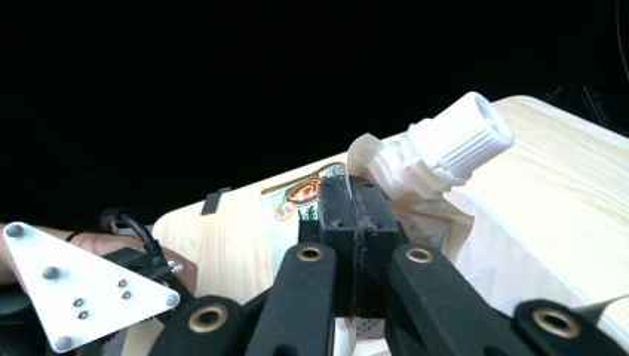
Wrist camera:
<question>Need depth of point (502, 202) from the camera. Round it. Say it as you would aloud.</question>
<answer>Thirty-five centimetres</answer>
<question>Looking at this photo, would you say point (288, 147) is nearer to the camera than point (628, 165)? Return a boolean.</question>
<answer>False</answer>
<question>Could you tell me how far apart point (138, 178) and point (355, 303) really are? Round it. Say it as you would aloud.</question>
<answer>One hundred seventeen centimetres</answer>
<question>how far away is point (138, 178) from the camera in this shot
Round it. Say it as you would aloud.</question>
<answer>One hundred eight centimetres</answer>
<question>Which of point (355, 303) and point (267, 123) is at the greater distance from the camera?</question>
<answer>Point (267, 123)</answer>
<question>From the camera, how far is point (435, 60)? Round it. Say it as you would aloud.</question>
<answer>Ninety-eight centimetres</answer>
